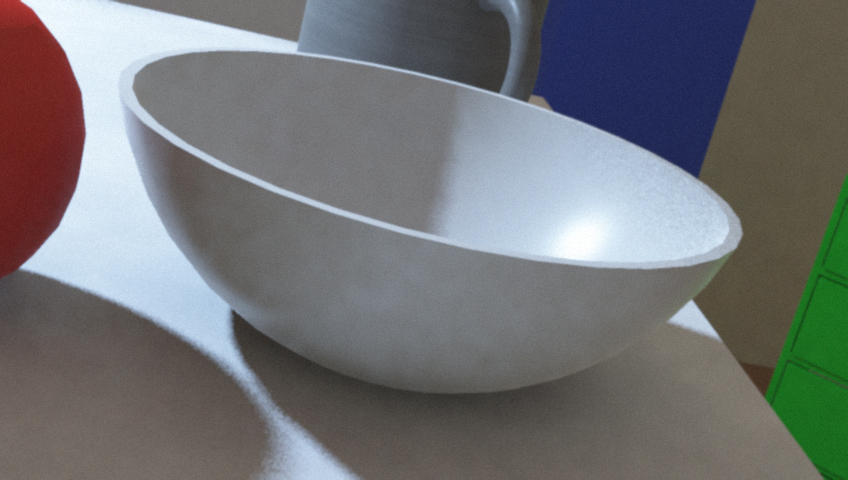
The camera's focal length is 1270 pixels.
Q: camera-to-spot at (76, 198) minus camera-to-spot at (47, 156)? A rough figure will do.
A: Around 10 cm deeper.
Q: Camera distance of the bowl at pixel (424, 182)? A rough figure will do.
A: Roughly 35 cm from the viewpoint.
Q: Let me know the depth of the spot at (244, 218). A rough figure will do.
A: It's 23 cm away.
